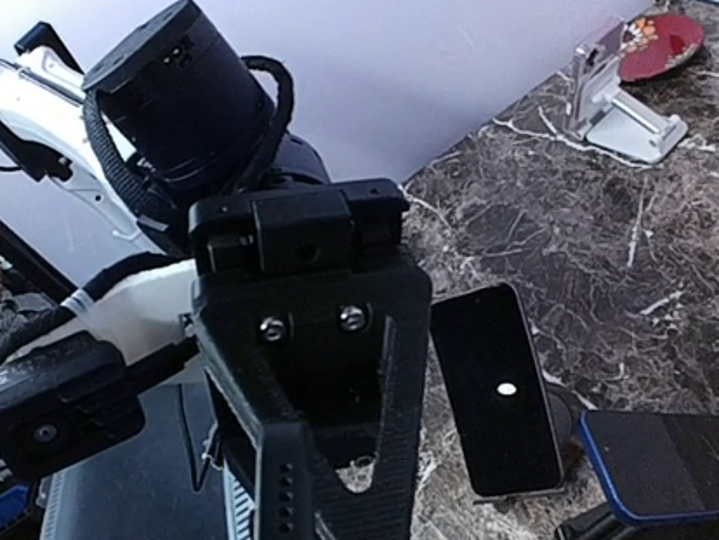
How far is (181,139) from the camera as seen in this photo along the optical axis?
210mm

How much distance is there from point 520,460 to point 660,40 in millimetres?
584

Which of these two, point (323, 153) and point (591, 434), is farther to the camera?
point (323, 153)

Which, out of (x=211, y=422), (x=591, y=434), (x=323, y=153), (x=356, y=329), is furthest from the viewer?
(x=323, y=153)

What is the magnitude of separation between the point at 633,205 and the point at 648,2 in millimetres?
494

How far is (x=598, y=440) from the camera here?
27.7cm

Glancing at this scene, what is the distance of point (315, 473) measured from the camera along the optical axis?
0.421 feet

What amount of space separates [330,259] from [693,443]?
9.94 inches

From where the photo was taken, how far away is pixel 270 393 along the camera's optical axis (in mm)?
141

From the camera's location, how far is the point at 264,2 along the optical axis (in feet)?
2.289

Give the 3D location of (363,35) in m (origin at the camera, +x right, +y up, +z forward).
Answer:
(0.012, 0.310, 0.750)

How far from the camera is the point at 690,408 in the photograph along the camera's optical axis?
371mm

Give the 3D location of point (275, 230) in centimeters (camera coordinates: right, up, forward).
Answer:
(-2.3, 1.1, 16.3)

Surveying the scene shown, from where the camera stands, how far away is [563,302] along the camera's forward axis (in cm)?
50.7

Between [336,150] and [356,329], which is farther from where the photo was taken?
[336,150]

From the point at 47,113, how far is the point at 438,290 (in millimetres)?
414

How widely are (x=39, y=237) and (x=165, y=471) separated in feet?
1.299

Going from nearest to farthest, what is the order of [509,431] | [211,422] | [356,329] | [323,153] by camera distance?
[356,329] < [509,431] < [211,422] < [323,153]

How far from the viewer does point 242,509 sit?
0.546m

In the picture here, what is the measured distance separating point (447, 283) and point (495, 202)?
119 millimetres

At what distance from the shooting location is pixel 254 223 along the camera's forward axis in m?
0.167

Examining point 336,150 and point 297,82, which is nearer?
point 297,82

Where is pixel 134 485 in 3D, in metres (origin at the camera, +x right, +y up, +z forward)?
(-0.282, -0.273, 0.682)
